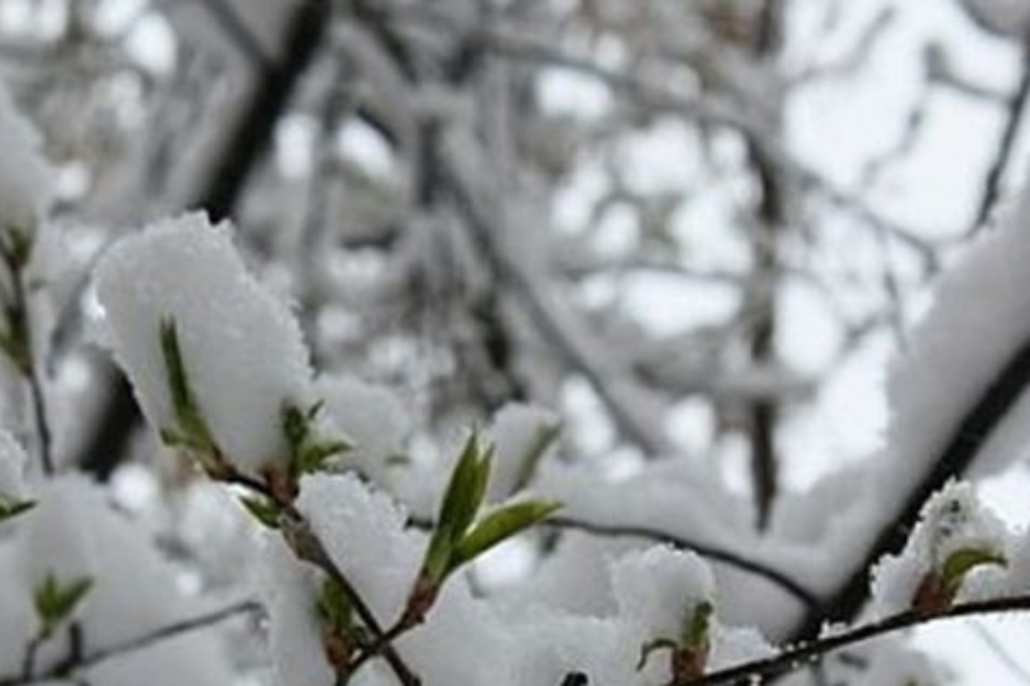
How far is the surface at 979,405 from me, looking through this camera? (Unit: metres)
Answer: 0.784 metres
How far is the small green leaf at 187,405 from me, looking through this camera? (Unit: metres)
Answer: 0.576 metres
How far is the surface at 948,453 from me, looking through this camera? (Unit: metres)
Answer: 0.790 metres
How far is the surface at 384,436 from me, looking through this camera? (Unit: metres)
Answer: 0.851 metres
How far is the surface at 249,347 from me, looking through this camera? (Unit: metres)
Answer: 0.583 metres
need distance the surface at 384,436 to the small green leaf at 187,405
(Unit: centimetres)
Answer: 27.7 centimetres
